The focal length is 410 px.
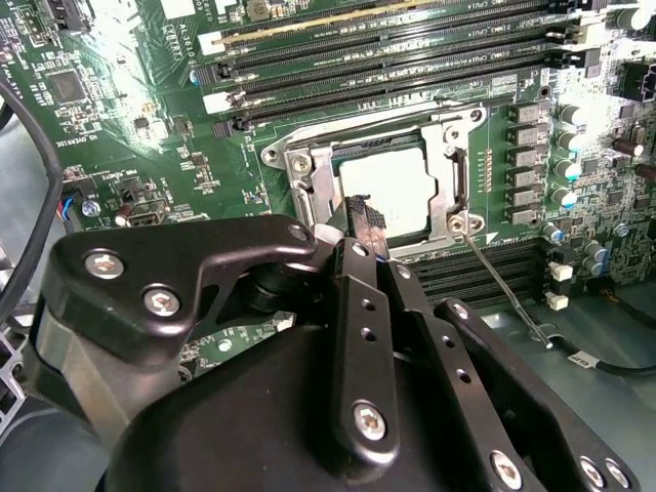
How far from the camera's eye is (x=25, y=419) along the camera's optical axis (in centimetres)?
23.3

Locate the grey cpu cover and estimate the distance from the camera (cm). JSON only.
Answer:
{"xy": [438, 185], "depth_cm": 18.9}

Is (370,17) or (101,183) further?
(101,183)

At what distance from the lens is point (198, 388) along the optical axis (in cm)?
6.8

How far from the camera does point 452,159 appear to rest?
18.9 centimetres

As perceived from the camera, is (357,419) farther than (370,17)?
No

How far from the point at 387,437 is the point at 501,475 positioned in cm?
2.0

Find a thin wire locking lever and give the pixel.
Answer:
[499,282]

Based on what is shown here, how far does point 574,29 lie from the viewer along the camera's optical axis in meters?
0.157

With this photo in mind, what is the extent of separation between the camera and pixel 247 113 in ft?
0.556

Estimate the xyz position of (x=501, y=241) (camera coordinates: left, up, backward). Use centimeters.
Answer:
(-9.3, 0.1, -21.5)

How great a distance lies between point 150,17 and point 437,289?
18.5cm

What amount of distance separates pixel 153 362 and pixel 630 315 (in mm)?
243

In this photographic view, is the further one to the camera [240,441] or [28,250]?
[28,250]

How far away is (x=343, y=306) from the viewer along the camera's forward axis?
0.092 m

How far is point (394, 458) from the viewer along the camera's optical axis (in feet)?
0.210

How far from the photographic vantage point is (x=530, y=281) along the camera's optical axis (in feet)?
0.732

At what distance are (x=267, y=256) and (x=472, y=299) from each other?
163 millimetres

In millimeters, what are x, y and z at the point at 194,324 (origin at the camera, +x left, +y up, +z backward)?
(24, -15, -74)
